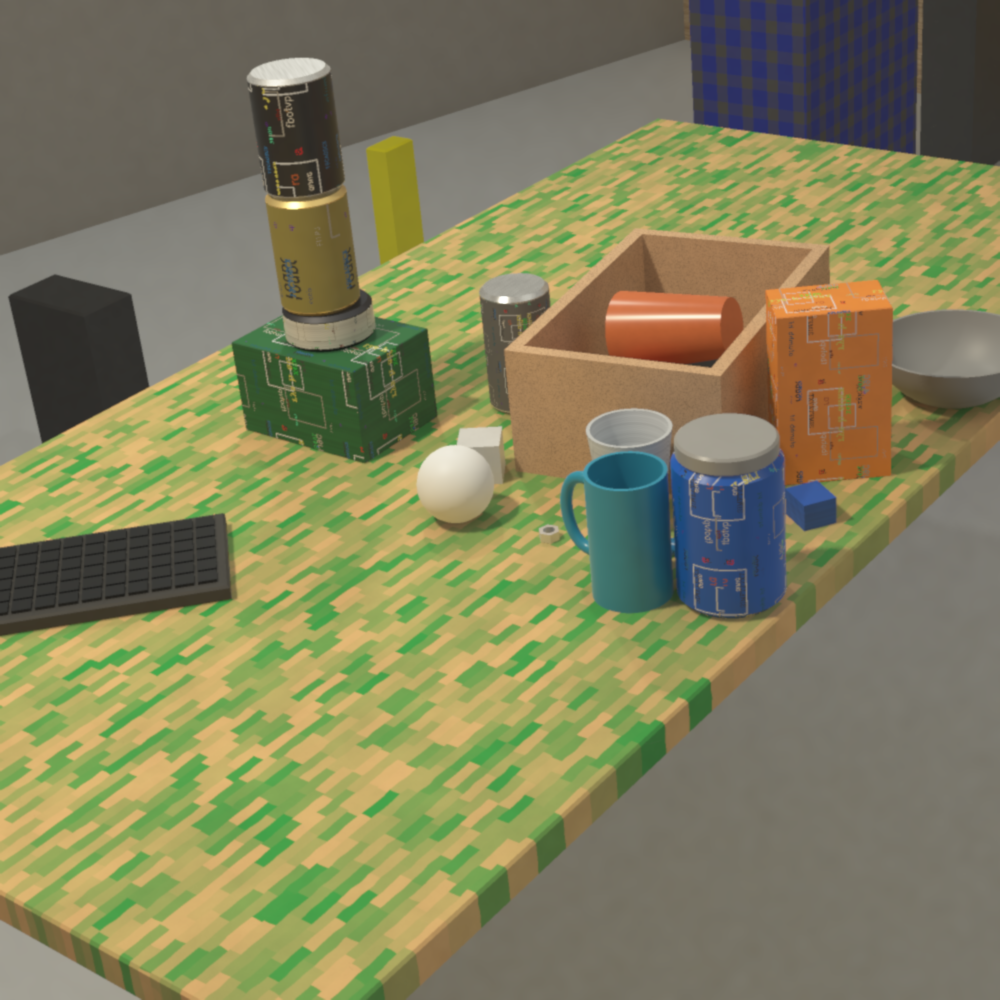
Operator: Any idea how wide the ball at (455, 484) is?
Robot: About 0.06 metres
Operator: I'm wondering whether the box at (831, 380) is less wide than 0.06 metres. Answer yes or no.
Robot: No
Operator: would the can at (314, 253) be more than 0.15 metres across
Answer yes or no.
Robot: No
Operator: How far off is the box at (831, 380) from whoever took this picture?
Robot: About 1.59 metres
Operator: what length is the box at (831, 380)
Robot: About 0.17 metres
